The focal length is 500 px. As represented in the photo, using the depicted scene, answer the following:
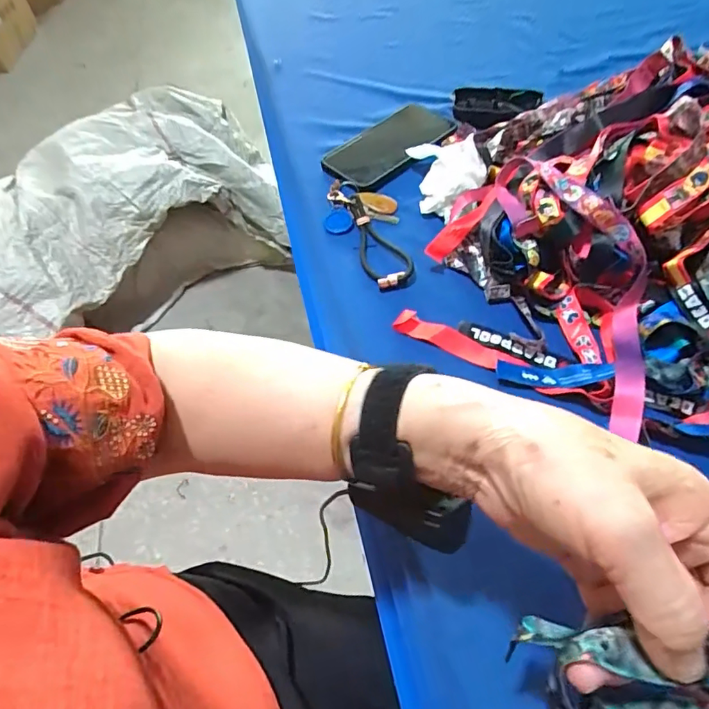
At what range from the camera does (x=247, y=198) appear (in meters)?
1.34

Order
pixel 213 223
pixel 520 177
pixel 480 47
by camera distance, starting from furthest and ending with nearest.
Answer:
1. pixel 213 223
2. pixel 480 47
3. pixel 520 177

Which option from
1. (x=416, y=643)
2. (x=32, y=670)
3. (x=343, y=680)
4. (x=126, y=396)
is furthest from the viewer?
(x=343, y=680)

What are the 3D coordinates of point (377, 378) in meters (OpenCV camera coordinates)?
(0.012, 0.012, 0.258)

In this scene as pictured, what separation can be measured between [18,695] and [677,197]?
513 millimetres

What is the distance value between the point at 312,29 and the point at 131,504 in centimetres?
101.9

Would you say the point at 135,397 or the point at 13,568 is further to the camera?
the point at 135,397

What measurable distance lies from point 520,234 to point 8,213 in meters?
1.27

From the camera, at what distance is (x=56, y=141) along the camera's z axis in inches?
53.01

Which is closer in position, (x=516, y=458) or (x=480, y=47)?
(x=516, y=458)

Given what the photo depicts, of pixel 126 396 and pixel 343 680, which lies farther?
pixel 343 680

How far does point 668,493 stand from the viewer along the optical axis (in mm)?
197

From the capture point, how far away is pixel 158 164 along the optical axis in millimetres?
1269

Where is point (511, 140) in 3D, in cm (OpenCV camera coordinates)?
(16.5, -22.5, 52.9)

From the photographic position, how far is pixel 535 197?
448 mm

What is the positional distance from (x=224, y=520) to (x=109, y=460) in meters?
0.92

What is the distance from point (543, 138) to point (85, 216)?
110.7cm

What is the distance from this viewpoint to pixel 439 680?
0.35 meters

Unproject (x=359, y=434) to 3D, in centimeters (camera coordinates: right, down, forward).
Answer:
(0.2, 4.1, 25.6)

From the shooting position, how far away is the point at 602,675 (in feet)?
0.63

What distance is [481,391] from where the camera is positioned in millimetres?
238

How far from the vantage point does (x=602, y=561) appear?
7.09 inches

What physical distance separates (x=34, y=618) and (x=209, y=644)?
197 millimetres
